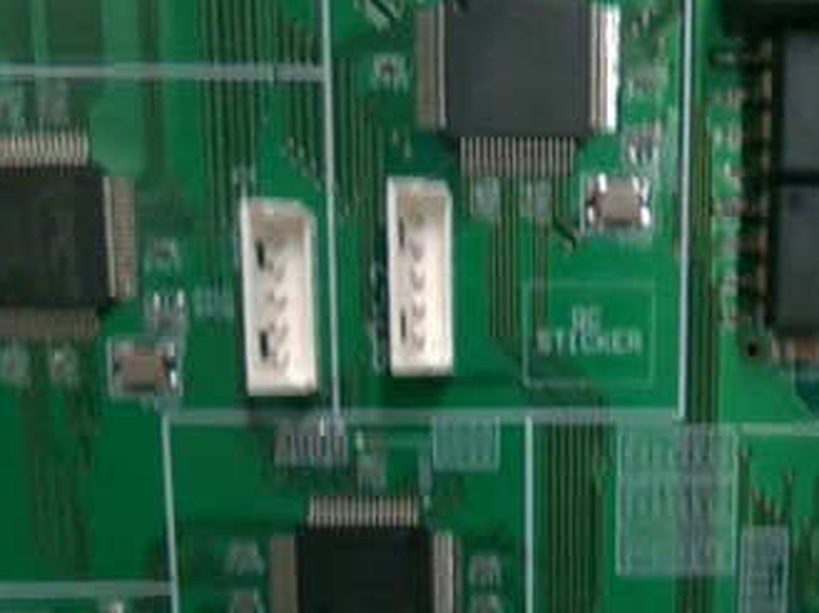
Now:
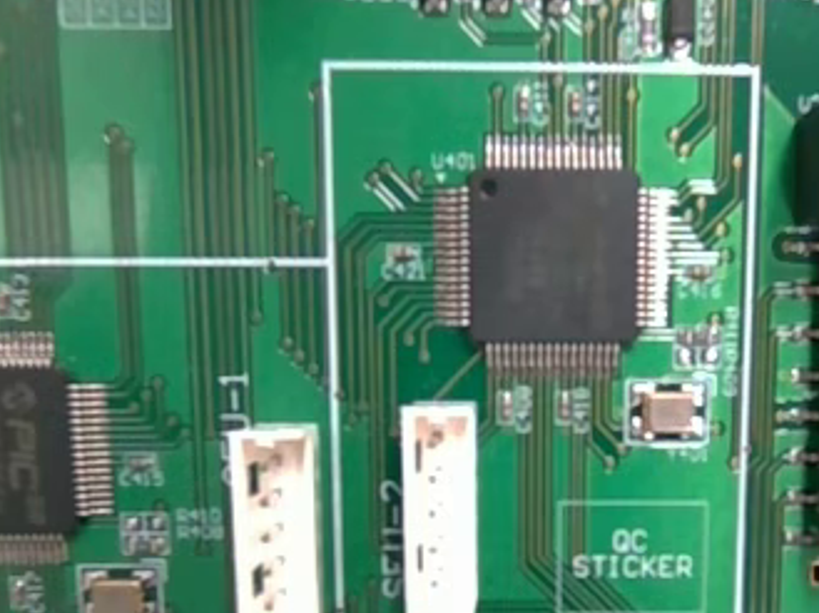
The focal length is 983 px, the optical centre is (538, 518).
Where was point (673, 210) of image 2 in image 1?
[621, 25]
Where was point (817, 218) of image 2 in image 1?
[741, 26]
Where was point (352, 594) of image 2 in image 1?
[345, 367]
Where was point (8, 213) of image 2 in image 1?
[50, 28]
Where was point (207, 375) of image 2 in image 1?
[221, 170]
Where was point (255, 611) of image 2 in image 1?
[261, 367]
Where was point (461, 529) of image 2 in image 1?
[439, 302]
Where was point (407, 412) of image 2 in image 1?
[391, 192]
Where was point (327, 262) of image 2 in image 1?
[324, 73]
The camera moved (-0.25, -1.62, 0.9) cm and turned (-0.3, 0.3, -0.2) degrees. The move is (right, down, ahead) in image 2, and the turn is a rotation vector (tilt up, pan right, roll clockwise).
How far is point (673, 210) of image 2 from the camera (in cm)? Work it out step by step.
In image 1: (621, 25)
Lens distortion: small
Without the rotation = (621, 25) rotated by (0.3, -0.3, 0.2) degrees = (618, 19)
Disparity in y = 19 - 210 = -191 px
Pixels from centre = 19 - 518 = -499 px
Depth = (focal length · move down - pixels from centre · move ahead) / disparity = (983 · (-1.62) - (-499) · 0.9) / (-191) = (-1592.46 - (-449.1)) / (-191) = -1143.36 / (-191) = 6.0 cm
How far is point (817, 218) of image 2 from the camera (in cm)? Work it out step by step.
In image 1: (741, 26)
Lens distortion: small
Without the rotation = (741, 26) rotated by (0.3, -0.3, 0.2) degrees = (738, 21)
Disparity in y = 21 - 218 = -197 px
Pixels from centre = 21 - 518 = -497 px
Depth = (focal length · move down - pixels from centre · move ahead) / disparity = (983 · (-1.62) - (-497) · 0.9) / (-197) = (-1592.46 - (-447.3)) / (-197) = -1145.16 / (-197) = 5.8 cm
